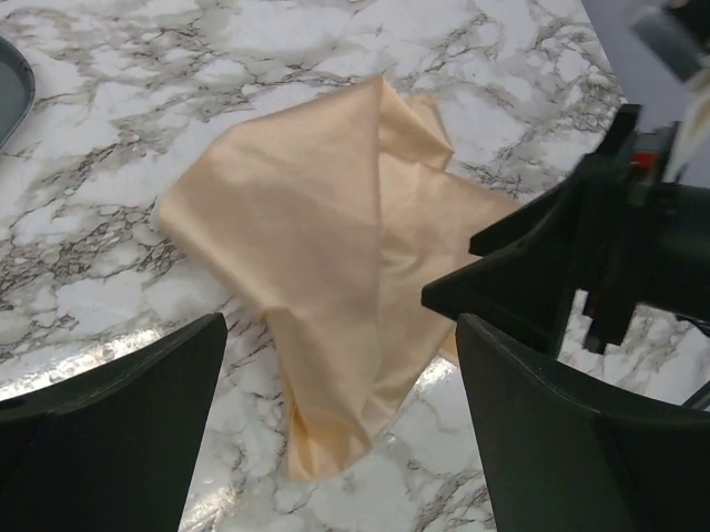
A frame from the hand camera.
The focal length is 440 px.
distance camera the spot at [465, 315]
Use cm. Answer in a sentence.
The spot at [465, 315] has a depth from the camera of 15 centimetres.
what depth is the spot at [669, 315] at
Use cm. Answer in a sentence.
From where the picture was taken, the spot at [669, 315] is about 53 centimetres away.
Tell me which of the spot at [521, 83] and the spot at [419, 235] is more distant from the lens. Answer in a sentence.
Of the spot at [521, 83] and the spot at [419, 235], the one farther from the camera is the spot at [521, 83].
